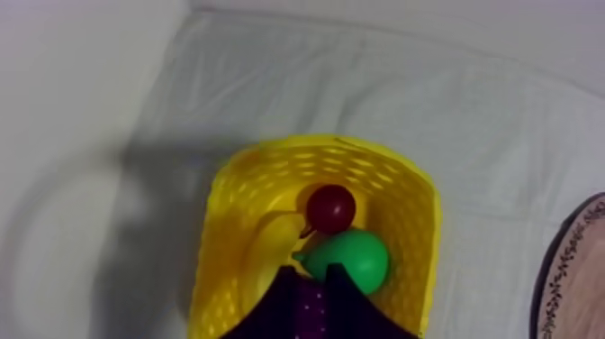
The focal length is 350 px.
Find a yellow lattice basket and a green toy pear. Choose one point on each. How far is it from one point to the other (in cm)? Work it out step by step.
Yellow lattice basket: pixel (267, 174), depth ~ 34.4 cm
Green toy pear: pixel (354, 249), depth ~ 32.0 cm
Difference in the image plane ~ 10.8 cm
Depth difference = 34.4 - 32.0 = 2.4 cm
Straight-line distance = sqrt(difference in the image plane**2 + depth difference**2) = sqrt(10.8**2 + 2.4**2) = 11.1 cm
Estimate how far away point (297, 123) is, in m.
0.428
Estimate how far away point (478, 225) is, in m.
0.382
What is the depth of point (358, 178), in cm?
34.9
